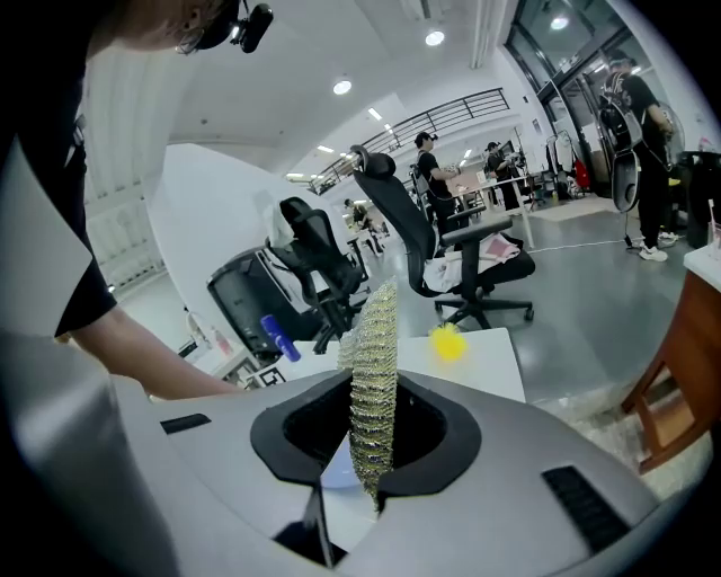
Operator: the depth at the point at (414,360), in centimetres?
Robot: 34.0 centimetres.
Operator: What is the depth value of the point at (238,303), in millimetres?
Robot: 1241 millimetres.
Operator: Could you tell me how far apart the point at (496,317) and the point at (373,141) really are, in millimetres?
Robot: 6067 millimetres.
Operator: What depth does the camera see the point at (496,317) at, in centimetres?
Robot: 86.3 centimetres.
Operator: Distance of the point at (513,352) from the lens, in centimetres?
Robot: 23.7 centimetres.
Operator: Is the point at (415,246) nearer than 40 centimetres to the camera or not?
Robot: No.
